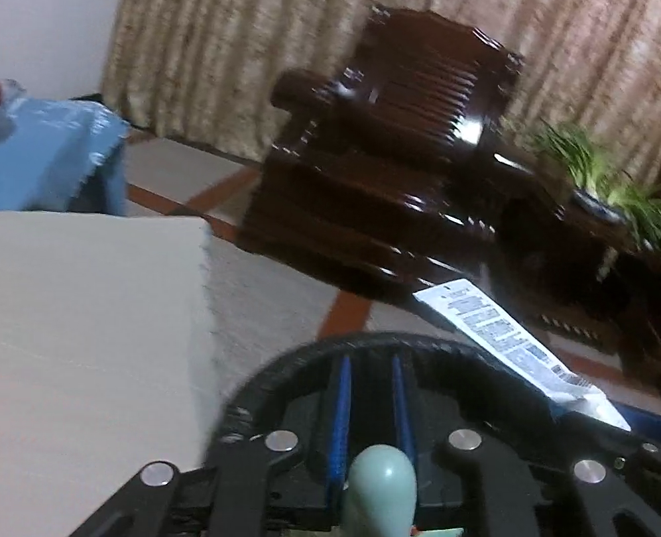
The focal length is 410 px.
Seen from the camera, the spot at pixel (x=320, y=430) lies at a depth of 8.7 centimetres.
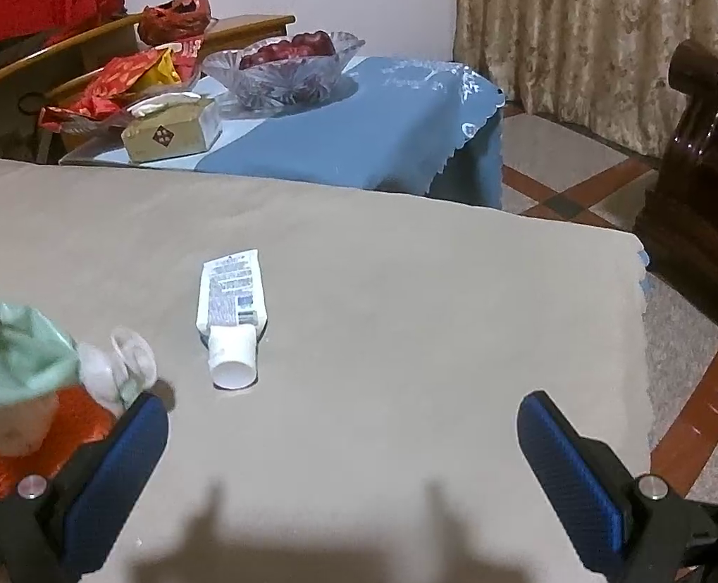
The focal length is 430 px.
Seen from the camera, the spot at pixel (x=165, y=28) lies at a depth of 105.2 centimetres.
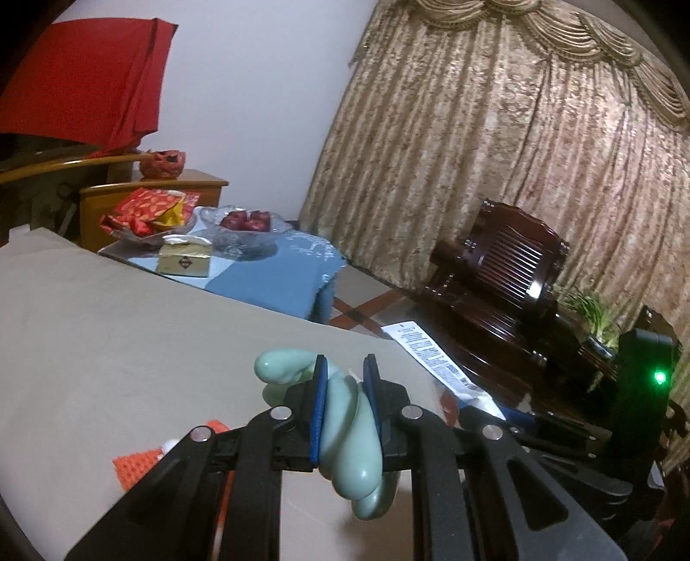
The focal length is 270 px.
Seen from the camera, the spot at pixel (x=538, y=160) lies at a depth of 131.4 centimetres.
